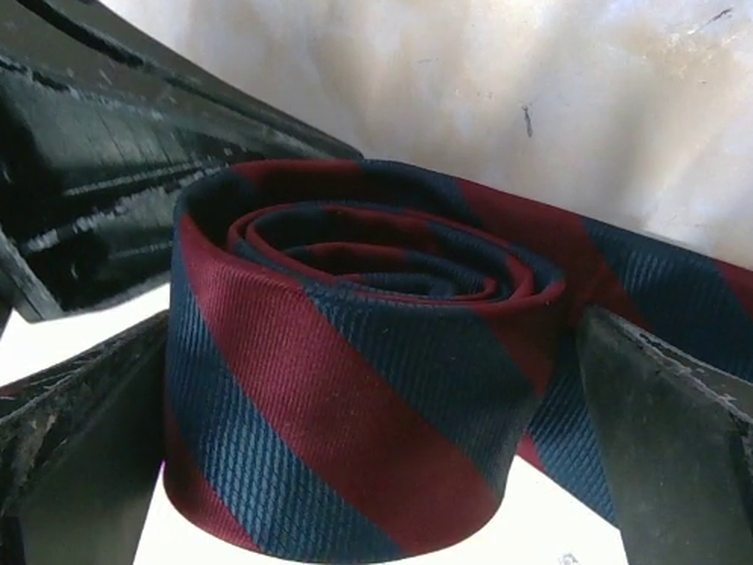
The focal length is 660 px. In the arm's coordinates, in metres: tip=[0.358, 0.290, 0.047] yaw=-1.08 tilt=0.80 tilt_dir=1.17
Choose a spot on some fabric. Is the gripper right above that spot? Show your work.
Fabric: pixel (411, 380)
Going straight down, the gripper lands at: (383, 323)
Offset right in the picture ≈ 0.028 m
Offset up in the picture ≈ 0.009 m (measured in the arm's xy plane; from this camera angle, the point appears below the landing spot)
Picture right, in the arm's axes = (cos(yaw), sin(yaw)) = (cos(-1.08), sin(-1.08)) = (0.471, -0.882)
Picture up, in the arm's axes = (-sin(yaw), cos(yaw)) = (0.882, 0.471)
Move = offset right * picture right + offset up * picture up = 0.028 * (0.471, -0.882) + 0.009 * (0.882, 0.471) = (0.021, -0.020) m
Target = tip + move = (0.358, 0.290) + (0.021, -0.020) = (0.379, 0.270) m
Distance to move = sqrt(0.021^2 + (-0.020)^2) = 0.029 m
Lined up (within 0.02 m)? 0.029 >= 0.02, so no
